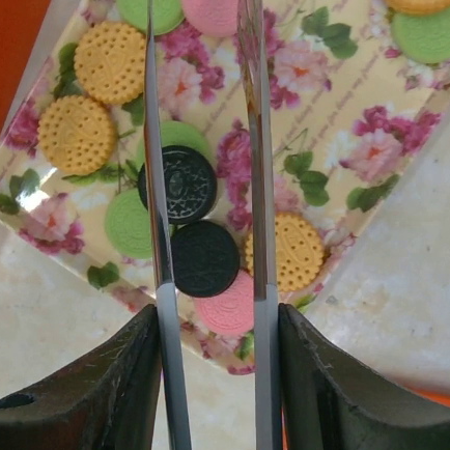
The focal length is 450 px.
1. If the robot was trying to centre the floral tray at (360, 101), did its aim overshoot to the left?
Yes.
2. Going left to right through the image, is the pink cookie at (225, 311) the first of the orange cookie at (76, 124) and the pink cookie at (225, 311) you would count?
No.
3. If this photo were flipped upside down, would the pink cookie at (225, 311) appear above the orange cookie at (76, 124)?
Yes.
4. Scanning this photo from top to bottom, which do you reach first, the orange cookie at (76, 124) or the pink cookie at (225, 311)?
The orange cookie.
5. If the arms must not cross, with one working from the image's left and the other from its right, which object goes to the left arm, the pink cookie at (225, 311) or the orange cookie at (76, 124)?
The orange cookie.
